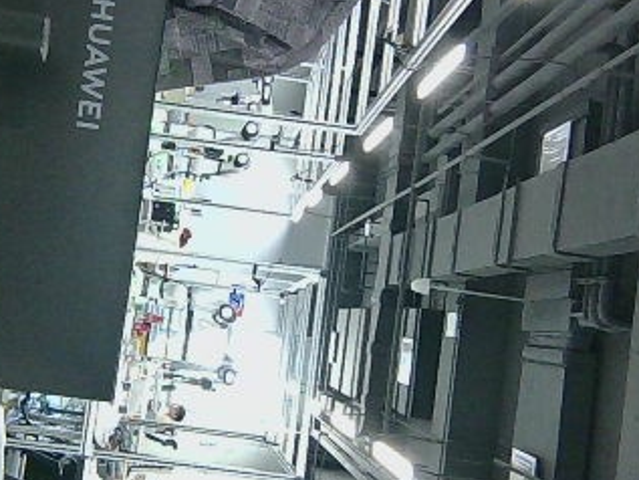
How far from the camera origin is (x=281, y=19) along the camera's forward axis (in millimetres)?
1310

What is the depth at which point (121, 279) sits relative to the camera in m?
0.733

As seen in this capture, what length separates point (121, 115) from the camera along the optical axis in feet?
2.408

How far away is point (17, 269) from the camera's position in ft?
2.371

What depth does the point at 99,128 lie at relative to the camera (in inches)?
28.80

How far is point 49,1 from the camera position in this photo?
0.735m

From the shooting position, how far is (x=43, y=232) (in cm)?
72.5

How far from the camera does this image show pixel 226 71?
1369 millimetres
